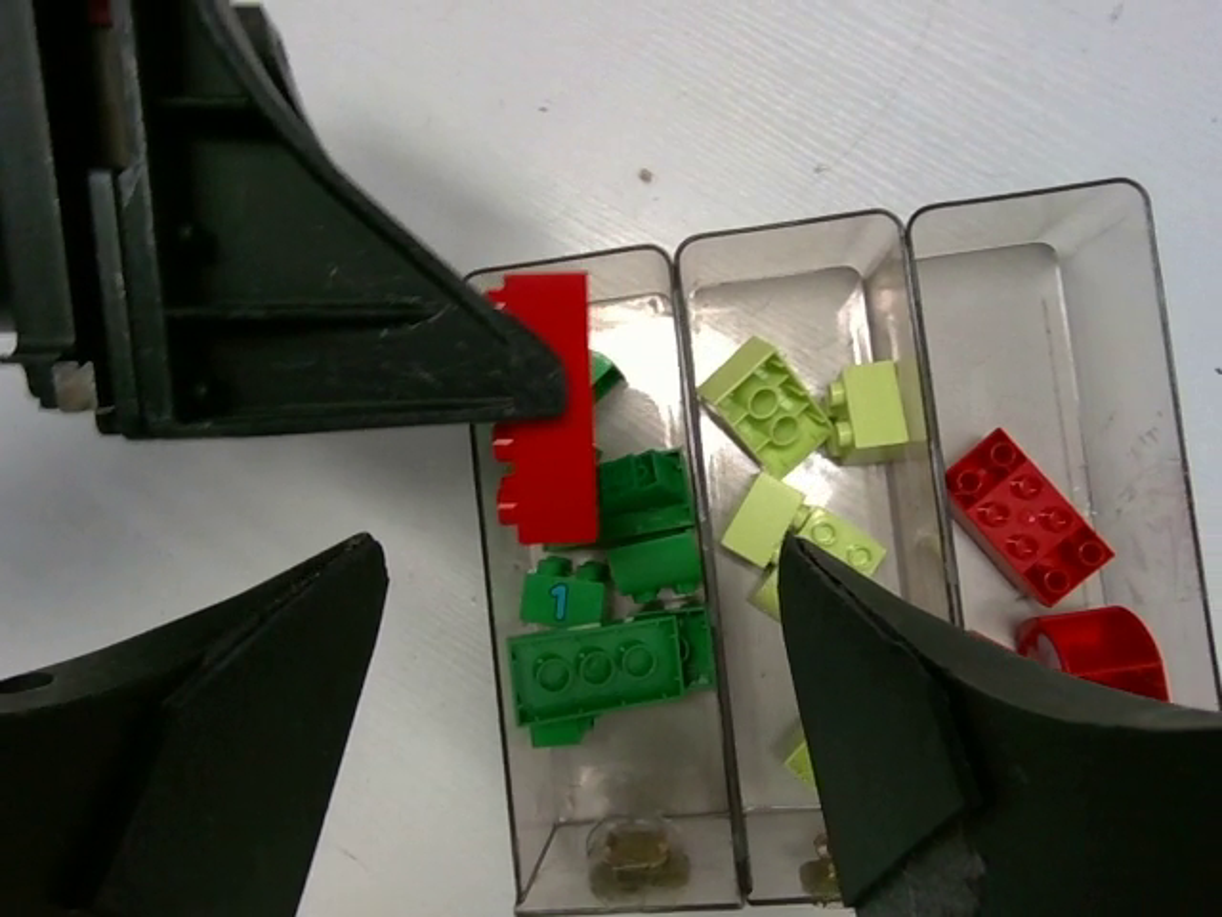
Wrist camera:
To fix the centring error on the red studded plastic brick seen at 1020,520, should the camera be rotated left or right? Answer in JSON.
Answer:
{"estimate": "right"}
Is it false that the red studded plastic brick seen at 1020,520 sits left of the photo's centre? Answer in JSON.
Answer:
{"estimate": "yes"}
Within the frame, could more equal-width items be lined up side by side to the right of the red lego seen at 1096,644 than to its left? Answer in JSON.
Answer:
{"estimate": "no"}
